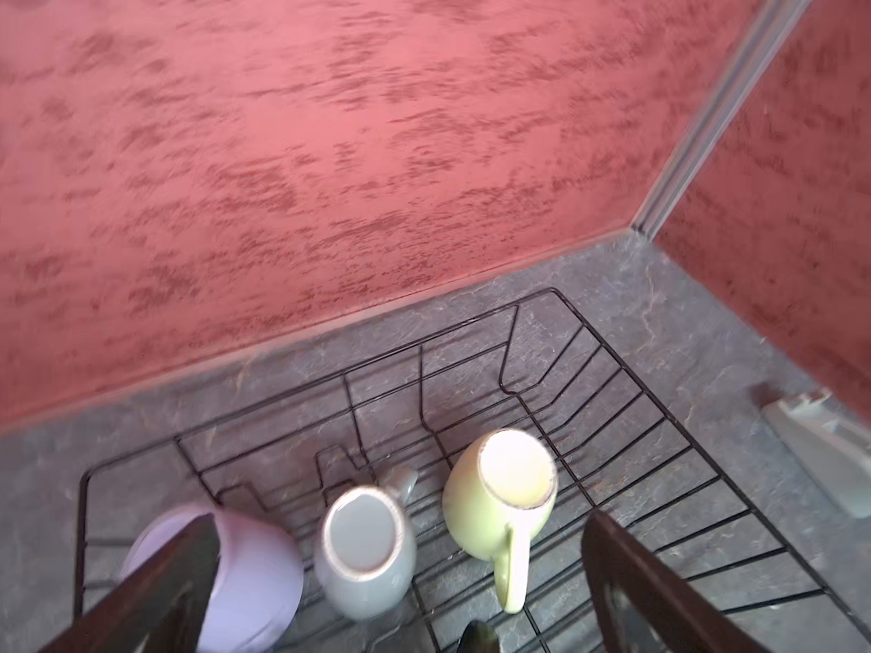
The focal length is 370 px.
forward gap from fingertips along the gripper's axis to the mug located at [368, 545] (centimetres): 9
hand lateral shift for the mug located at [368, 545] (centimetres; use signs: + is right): -2
